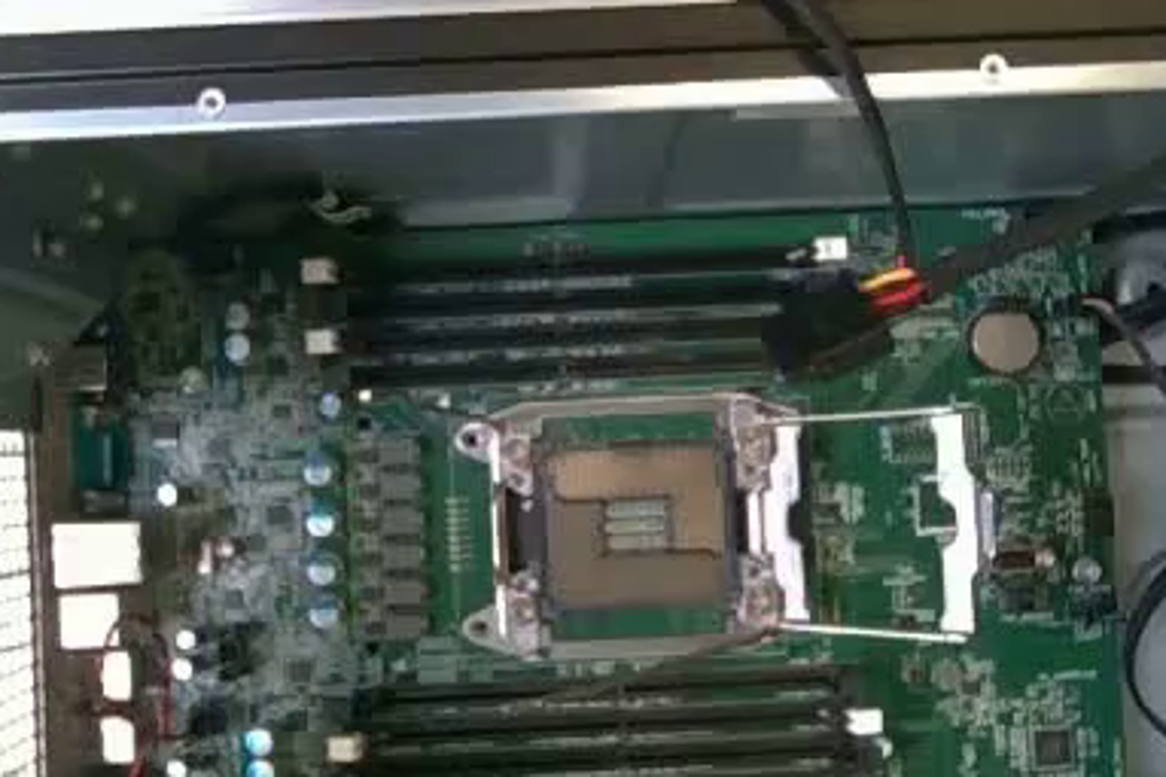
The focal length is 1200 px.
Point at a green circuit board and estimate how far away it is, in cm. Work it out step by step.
Position in the image: (333, 534)
Opposite edges: (198, 630), (1110, 594)
Span in the image = √((1110 − 198)² + (630 − 594)²) = 913 px
Real span ≈ 27.3 cm
Distance from the camera = focal length × real span / span in the image = 1200 × 27.3 / 913 = 35.9 cm
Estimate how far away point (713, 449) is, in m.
0.359
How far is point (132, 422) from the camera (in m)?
0.360
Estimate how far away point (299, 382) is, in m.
0.361
